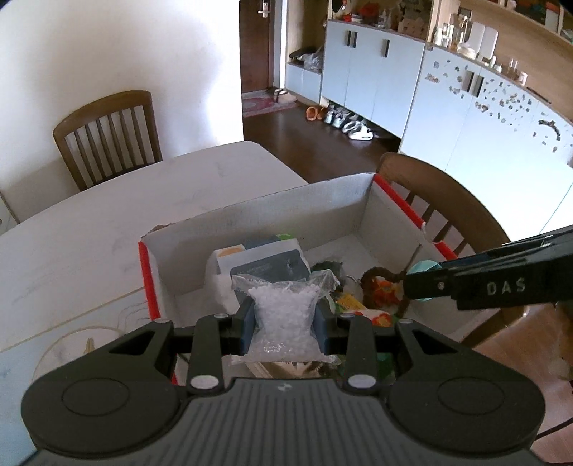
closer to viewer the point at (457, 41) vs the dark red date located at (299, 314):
Dark red date not found.
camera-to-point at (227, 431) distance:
4.3 cm.
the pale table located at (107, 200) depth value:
42.6 cm.
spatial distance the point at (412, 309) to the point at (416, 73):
180.9 cm.
